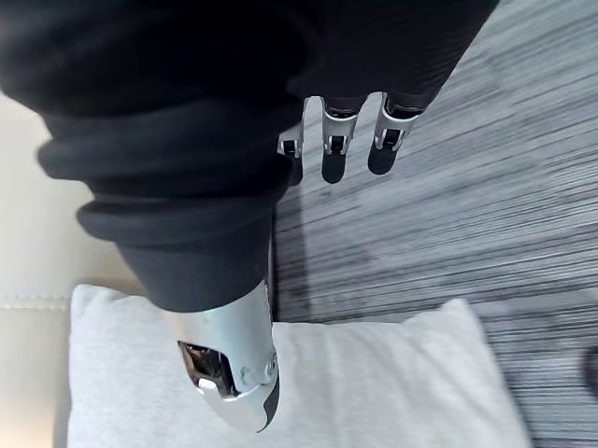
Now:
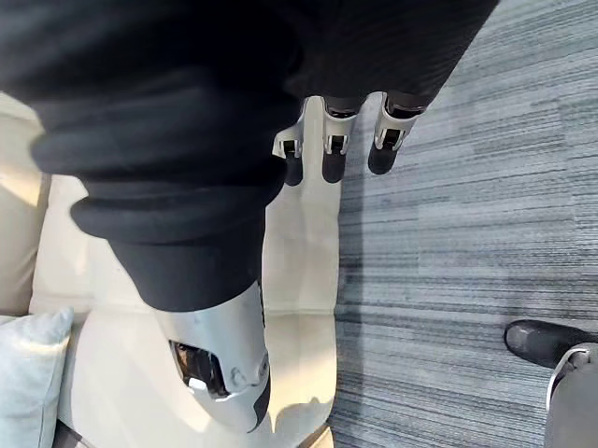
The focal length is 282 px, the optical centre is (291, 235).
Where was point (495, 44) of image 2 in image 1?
hidden
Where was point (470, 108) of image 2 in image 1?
hidden
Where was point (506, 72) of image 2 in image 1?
hidden
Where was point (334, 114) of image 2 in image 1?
on the gripper
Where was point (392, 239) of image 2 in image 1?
[336, 234]
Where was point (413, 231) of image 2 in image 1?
[358, 221]
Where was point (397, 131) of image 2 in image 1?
on the gripper
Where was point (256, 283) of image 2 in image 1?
on the gripper
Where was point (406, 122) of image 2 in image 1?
on the gripper
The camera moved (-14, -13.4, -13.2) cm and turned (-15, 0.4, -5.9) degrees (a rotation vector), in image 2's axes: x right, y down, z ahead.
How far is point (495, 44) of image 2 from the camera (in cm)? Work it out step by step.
In image 1: hidden, so can't triangulate
Depth by eye: about 59.7 cm
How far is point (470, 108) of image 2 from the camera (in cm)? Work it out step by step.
In image 1: hidden, so can't triangulate
Depth by eye: about 59.8 cm
